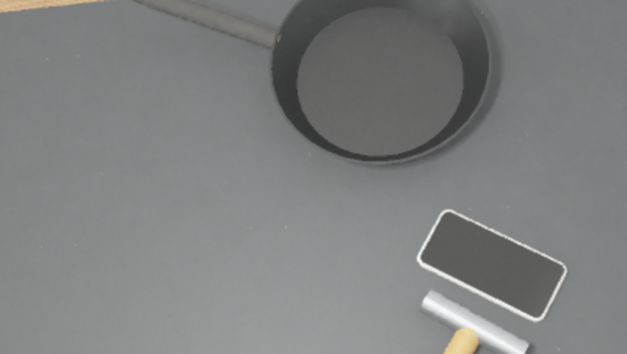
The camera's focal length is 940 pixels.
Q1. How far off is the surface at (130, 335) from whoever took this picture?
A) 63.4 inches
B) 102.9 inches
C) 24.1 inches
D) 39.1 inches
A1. D) 39.1 inches

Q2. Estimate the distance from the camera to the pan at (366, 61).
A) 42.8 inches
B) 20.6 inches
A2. A) 42.8 inches

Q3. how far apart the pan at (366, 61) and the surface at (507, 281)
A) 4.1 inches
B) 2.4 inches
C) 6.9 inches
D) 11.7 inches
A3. D) 11.7 inches

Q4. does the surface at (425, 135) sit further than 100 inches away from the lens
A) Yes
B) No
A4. B) No

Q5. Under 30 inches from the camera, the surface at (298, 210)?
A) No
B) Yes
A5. A) No

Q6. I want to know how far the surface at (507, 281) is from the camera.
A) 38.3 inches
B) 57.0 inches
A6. A) 38.3 inches

